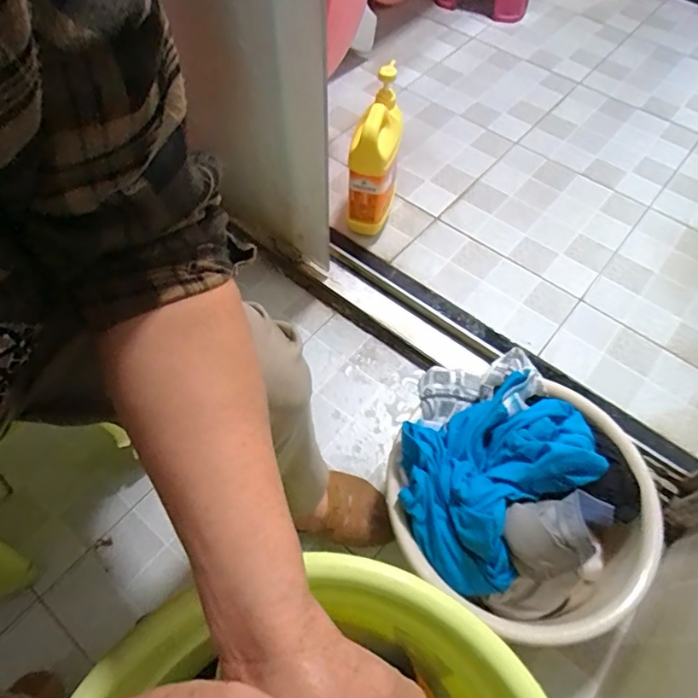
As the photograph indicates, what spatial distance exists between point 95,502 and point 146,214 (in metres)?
0.622

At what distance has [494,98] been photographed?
1175 millimetres

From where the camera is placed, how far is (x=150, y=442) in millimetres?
268

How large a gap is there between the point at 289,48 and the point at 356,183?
270 mm

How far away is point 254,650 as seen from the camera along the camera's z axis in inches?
8.96

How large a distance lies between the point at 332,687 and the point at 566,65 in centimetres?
145.3

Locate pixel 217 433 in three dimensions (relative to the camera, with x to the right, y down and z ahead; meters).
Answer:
(-0.066, 0.042, 0.260)

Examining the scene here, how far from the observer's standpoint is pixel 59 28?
0.192m

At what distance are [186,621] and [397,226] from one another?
2.580 feet

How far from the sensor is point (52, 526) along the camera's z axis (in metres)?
0.716

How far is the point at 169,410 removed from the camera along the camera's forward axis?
0.262 meters

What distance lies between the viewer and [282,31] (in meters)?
0.607

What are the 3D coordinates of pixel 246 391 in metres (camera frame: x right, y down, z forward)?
(-0.056, 0.023, 0.282)

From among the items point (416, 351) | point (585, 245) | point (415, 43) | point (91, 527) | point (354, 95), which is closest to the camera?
point (91, 527)

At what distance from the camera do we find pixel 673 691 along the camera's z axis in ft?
1.577

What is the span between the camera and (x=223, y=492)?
0.250 meters

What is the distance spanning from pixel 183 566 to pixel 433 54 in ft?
4.229

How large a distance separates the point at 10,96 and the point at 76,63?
0.119 feet

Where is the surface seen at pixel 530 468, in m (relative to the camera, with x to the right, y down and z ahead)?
(0.203, 0.134, 0.579)

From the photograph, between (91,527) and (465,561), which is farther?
(91,527)

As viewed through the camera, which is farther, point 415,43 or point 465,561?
point 415,43

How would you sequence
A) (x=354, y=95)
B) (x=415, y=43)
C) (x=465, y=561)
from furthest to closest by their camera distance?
(x=415, y=43)
(x=354, y=95)
(x=465, y=561)

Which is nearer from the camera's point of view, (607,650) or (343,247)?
(607,650)
